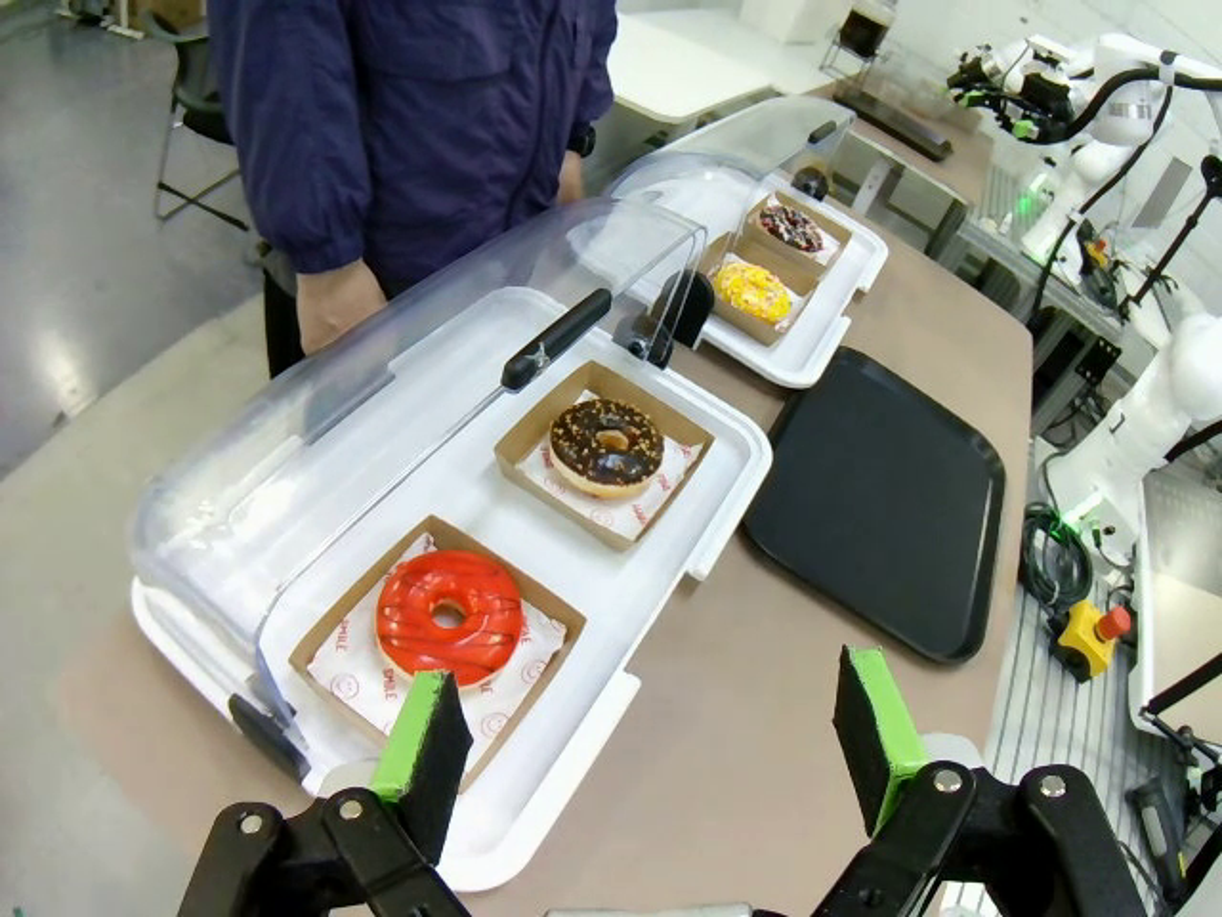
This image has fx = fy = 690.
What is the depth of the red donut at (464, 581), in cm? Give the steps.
Actual size ≈ 9.2 cm
Opposite edges: (378, 599), (520, 631)
Size in the image = √((520 − 378)² + (631 − 599)²) = 146 px
Depth = focal length × actual size / size in the image = 690 × 9.2 / 146 = 43.5 cm
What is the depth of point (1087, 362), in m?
1.760
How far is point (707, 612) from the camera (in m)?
0.511
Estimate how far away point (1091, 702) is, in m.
0.727
